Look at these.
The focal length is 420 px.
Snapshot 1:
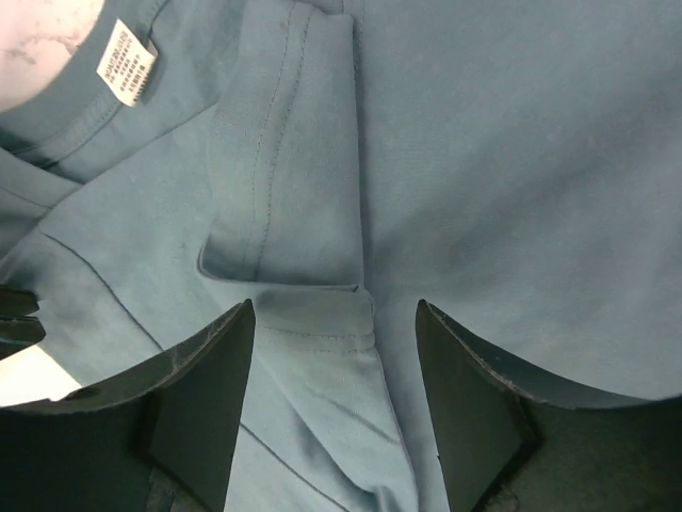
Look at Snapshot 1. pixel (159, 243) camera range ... 190 mm.
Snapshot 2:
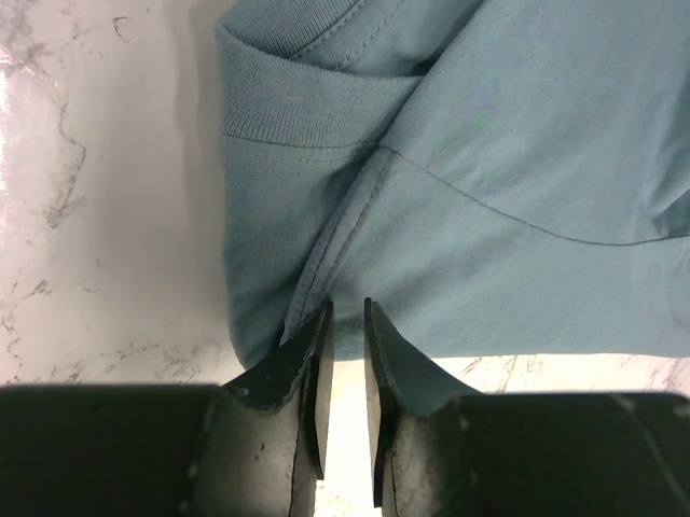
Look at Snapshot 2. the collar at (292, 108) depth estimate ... 118 mm.
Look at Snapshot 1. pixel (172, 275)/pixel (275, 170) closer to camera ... Pixel (275, 170).
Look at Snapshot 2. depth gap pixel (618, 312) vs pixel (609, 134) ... 77 mm.
